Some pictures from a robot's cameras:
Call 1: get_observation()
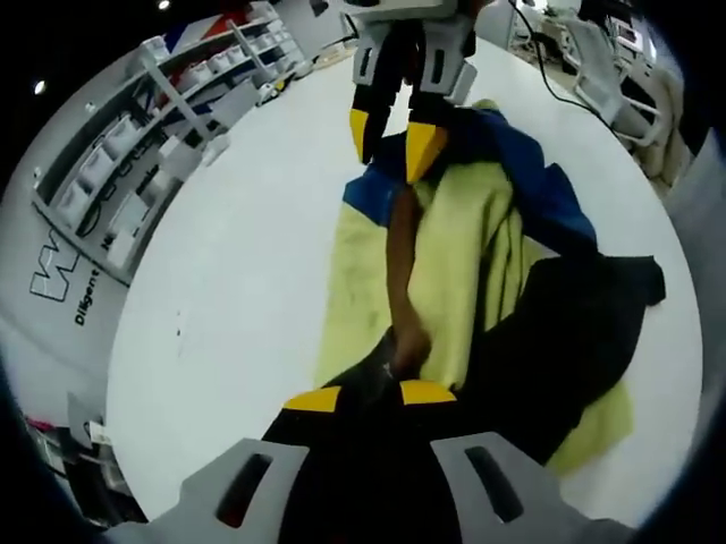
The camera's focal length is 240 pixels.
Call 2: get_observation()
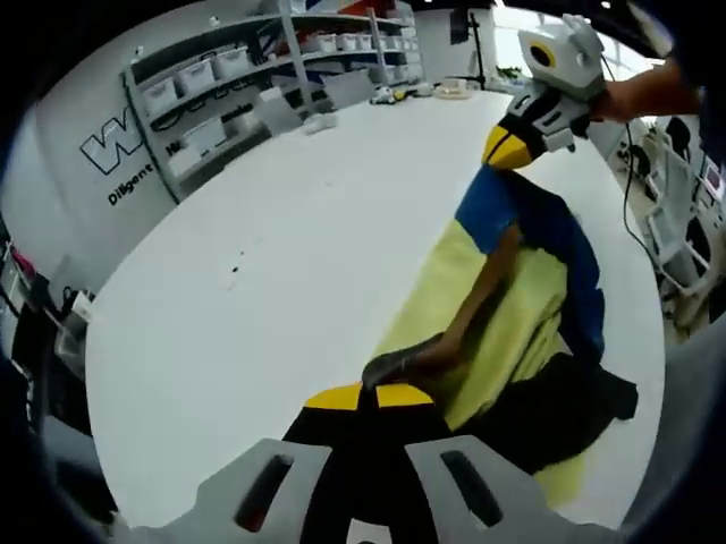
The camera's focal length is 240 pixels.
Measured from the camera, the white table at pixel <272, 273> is 29.1 centimetres away.
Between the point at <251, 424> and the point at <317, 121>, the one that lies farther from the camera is the point at <317, 121>.
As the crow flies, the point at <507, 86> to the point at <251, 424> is 347.2 centimetres.
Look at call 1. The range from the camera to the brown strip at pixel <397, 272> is 15.6 centimetres.
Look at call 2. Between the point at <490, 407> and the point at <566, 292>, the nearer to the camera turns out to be the point at <490, 407>.
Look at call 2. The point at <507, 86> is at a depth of 190.7 centimetres.
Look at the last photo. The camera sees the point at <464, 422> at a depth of 12.6 centimetres.
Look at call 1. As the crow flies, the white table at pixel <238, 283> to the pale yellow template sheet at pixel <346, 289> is 14.2 centimetres.
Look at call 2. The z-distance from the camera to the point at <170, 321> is 26.9 centimetres.
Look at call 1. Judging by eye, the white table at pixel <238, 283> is 23.7 centimetres from the camera.
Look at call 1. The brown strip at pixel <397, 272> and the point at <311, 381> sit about 9.7 centimetres from each other.
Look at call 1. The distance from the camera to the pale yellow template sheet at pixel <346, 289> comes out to 17.2 centimetres.
